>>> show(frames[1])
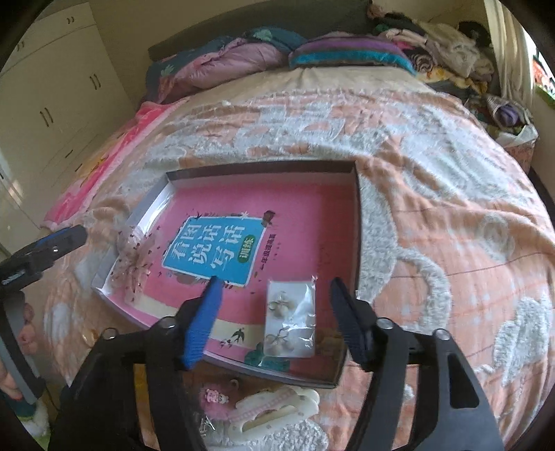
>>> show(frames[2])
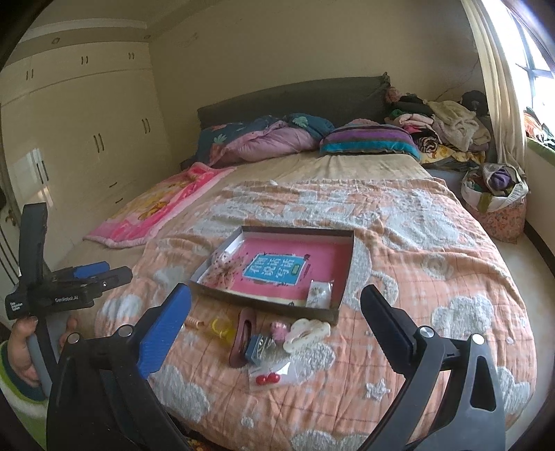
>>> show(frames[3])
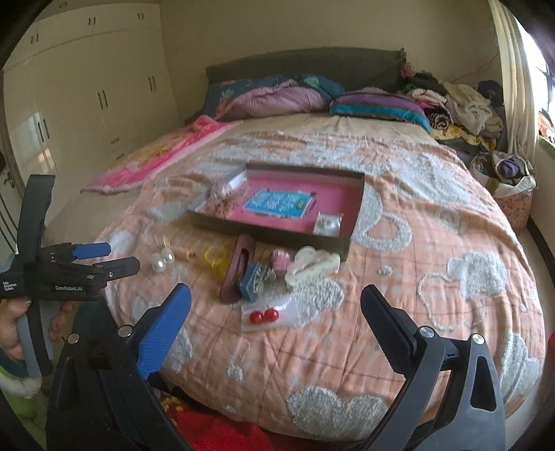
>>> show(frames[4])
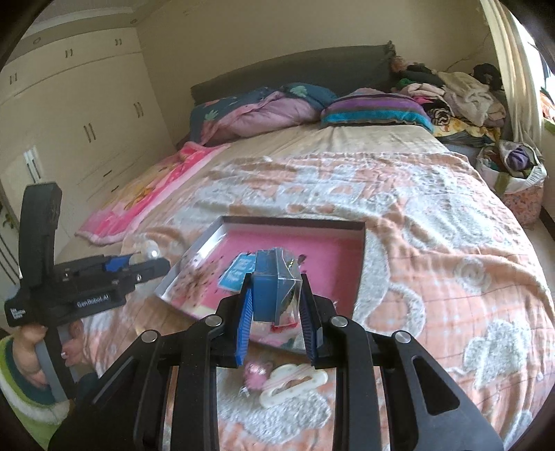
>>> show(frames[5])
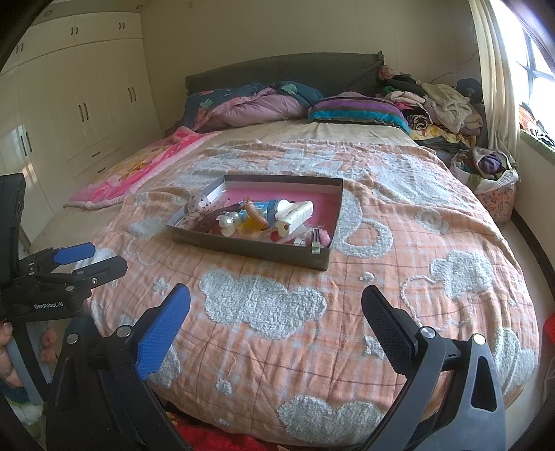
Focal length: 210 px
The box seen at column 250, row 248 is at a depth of 31.4 cm.
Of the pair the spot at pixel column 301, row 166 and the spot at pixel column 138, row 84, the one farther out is the spot at pixel column 138, row 84.
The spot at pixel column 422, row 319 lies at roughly 20.1 cm from the camera.
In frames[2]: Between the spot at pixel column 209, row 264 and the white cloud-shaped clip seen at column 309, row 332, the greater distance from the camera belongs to the spot at pixel column 209, row 264.
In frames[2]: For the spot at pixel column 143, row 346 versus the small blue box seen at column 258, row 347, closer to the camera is the spot at pixel column 143, row 346.
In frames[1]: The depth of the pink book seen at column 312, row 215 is 23.7 cm.
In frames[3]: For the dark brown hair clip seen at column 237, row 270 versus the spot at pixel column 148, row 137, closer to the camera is the dark brown hair clip seen at column 237, row 270.
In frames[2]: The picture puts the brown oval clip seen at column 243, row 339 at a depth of 30.1 cm.
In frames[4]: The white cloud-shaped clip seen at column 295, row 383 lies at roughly 18.0 cm from the camera.
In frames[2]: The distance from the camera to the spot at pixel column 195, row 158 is 157.9 cm.
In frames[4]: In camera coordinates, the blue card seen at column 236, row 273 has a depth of 35.1 cm.
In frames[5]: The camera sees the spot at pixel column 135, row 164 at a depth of 102.1 cm.
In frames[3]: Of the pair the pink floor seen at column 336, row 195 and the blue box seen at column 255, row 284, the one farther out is the pink floor.
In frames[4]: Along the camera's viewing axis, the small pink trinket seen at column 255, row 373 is 19.2 cm out.
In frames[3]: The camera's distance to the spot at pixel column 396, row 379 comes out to 15.7 cm.
